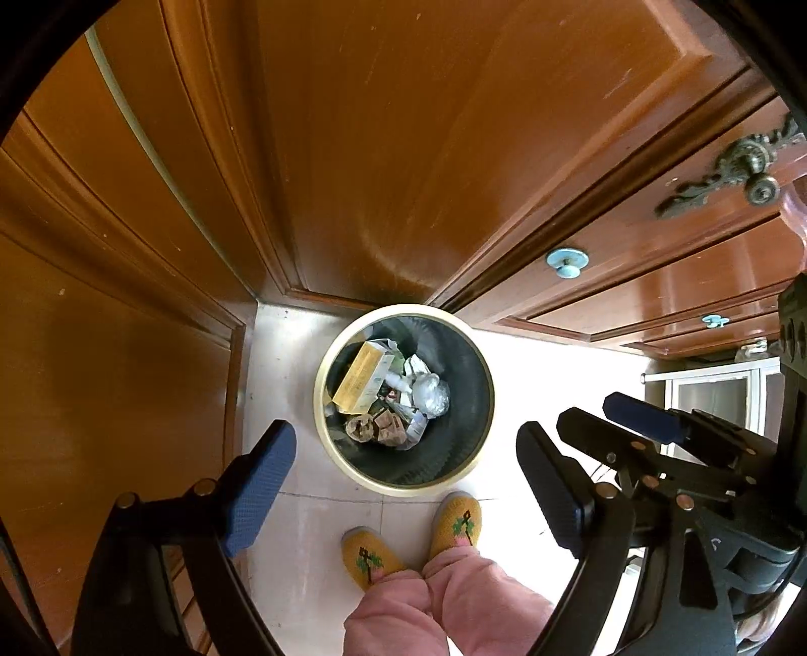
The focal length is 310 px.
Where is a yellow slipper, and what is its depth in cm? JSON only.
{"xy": [368, 559], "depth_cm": 49.7}
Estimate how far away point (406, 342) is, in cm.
53.8
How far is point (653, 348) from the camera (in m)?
0.621
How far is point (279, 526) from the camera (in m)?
0.511
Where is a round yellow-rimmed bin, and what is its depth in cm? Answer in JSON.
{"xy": [449, 447], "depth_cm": 45.0}
